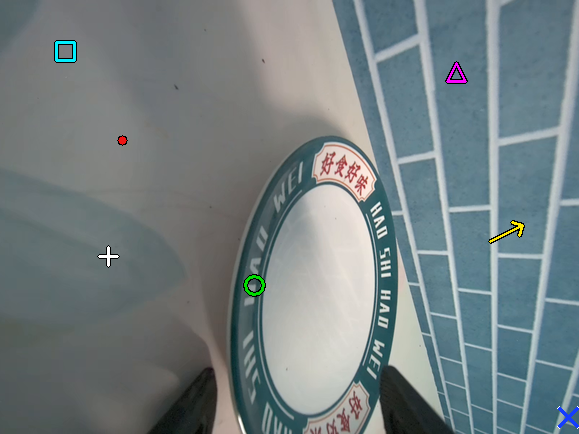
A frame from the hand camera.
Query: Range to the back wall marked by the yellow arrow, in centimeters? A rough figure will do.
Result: 23 cm
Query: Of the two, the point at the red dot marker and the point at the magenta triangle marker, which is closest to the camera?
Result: The point at the red dot marker
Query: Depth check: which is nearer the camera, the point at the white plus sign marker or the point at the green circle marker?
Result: The point at the white plus sign marker
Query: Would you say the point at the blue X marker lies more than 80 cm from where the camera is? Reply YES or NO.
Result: NO
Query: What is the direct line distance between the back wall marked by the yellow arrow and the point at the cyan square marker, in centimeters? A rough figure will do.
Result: 33 cm
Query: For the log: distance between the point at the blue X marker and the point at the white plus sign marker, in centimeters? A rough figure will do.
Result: 62 cm
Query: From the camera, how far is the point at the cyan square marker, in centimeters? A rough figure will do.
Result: 7 cm
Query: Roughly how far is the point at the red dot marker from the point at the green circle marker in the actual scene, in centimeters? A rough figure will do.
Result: 6 cm
